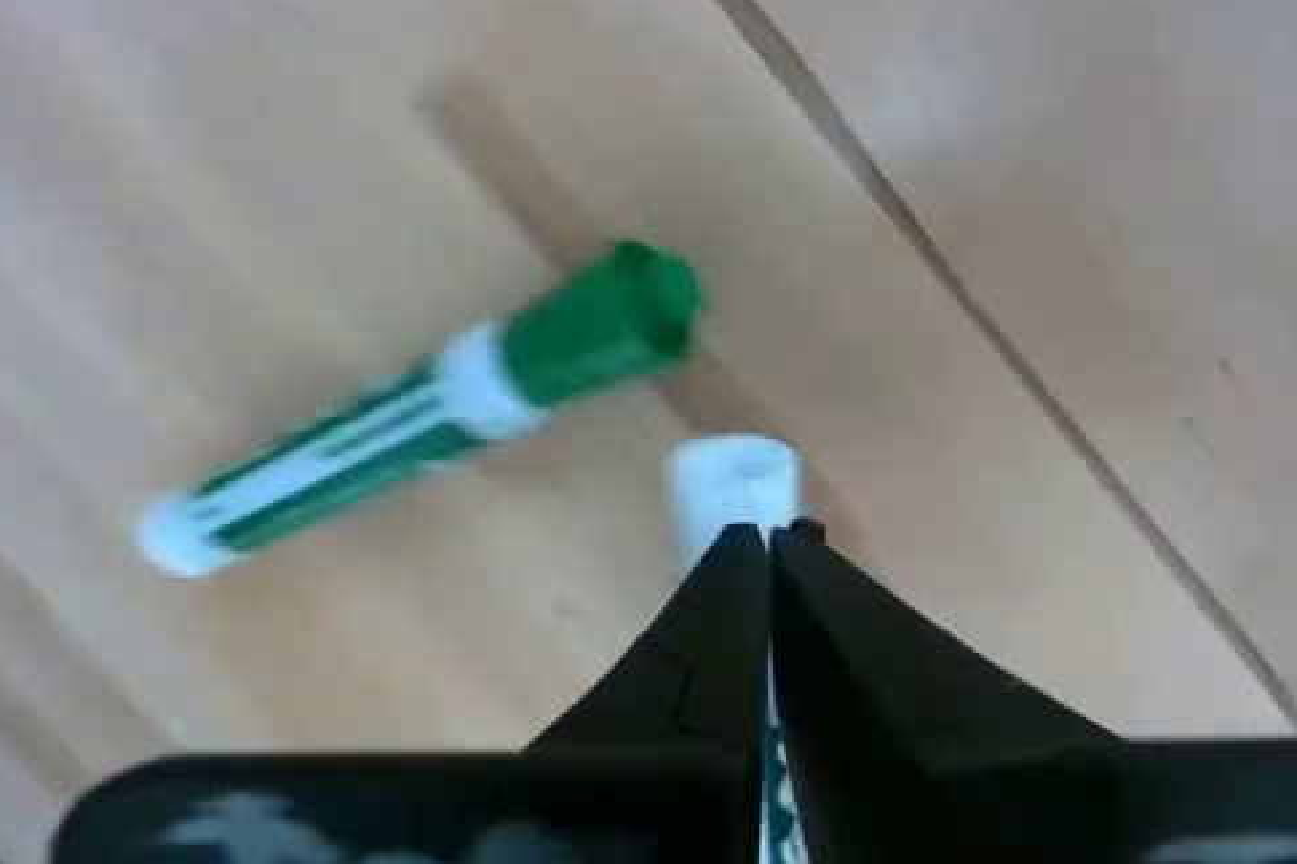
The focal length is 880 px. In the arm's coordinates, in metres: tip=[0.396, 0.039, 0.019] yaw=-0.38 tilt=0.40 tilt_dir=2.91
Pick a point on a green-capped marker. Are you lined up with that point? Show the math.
Green-capped marker: pixel (423, 415)
Going straight down, the gripper lands at: (831, 483)
Offset right in the picture ≈ -0.058 m
Offset up in the picture ≈ 0.008 m
Picture right, in the arm's axes = (cos(yaw), sin(yaw)) = (cos(-0.38), sin(-0.38)) = (0.929, -0.371)
Picture up, in the arm's axes = (-sin(yaw), cos(yaw)) = (0.371, 0.929)
Move = offset right × picture right + offset up × picture up = -0.058 × (0.929, -0.371) + 0.008 × (0.371, 0.929) = (-0.051, 0.029) m
New position = tip + move = (0.396, 0.039) + (-0.051, 0.029) = (0.345, 0.068) m
Distance to move = √((-0.051)² + 0.029²) = 0.059 m
Lined up (within 0.02 m)? 0.059 ≥ 0.02, so no
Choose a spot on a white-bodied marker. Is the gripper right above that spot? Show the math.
White-bodied marker: pixel (728, 482)
Going straight down, the gripper lands at: (831, 483)
Offset right in the picture ≈ -0.013 m
Offset up in the picture ≈ 0.001 m
Picture right, in the arm's axes = (cos(yaw), sin(yaw)) = (cos(-0.38), sin(-0.38)) = (0.929, -0.371)
Picture up, in the arm's axes = (-sin(yaw), cos(yaw)) = (0.371, 0.929)
Move = offset right × picture right + offset up × picture up = -0.013 × (0.929, -0.371) + 0.001 × (0.371, 0.929) = (-0.012, 0.006) m
New position = tip + move = (0.396, 0.039) + (-0.012, 0.006) = (0.384, 0.045) m
Distance to move = √((-0.012)² + 0.006²) = 0.013 m
Lined up (within 0.02 m)? 0.013 < 0.02, so yes
